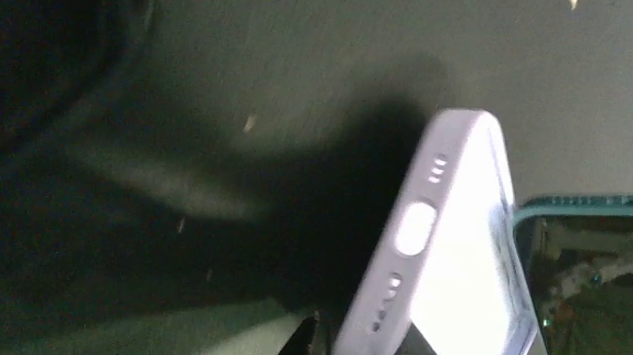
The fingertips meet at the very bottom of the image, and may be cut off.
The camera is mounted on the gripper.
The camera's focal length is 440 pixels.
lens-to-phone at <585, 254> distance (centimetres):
11.9
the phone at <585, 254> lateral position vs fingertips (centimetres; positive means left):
-6.3
